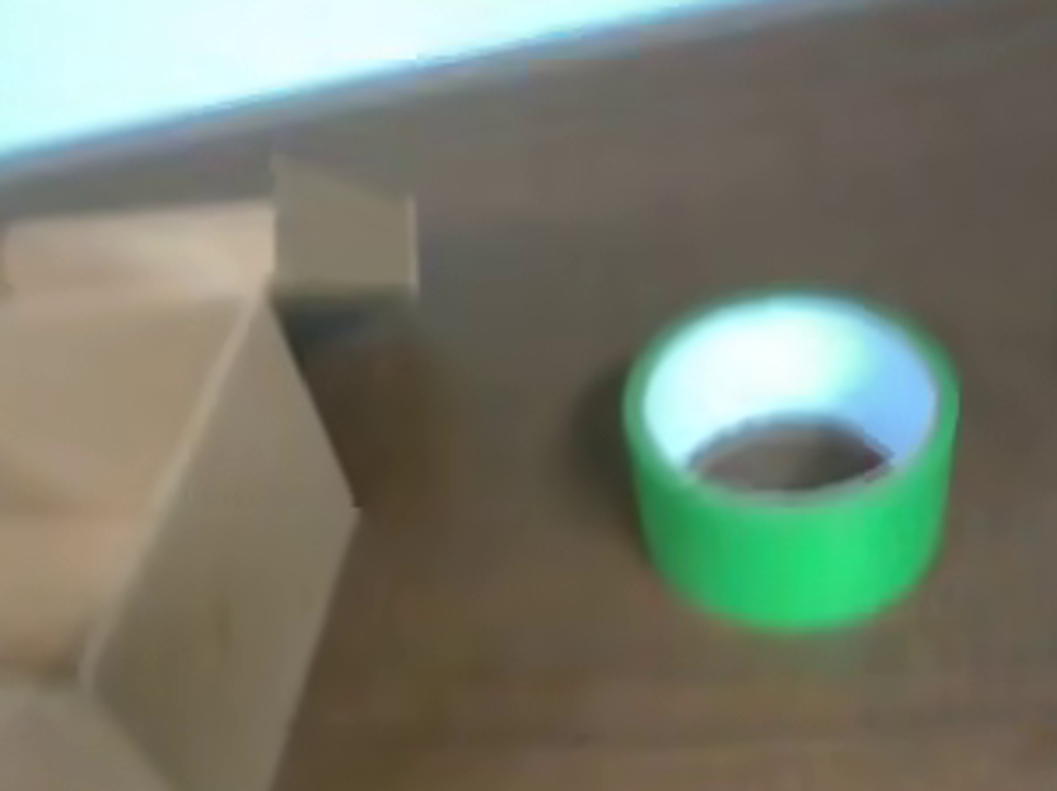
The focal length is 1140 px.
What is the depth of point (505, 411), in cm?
41.7
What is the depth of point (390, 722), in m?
0.338
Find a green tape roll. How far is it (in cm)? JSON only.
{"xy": [792, 558], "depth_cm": 30.2}
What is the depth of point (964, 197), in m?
0.431
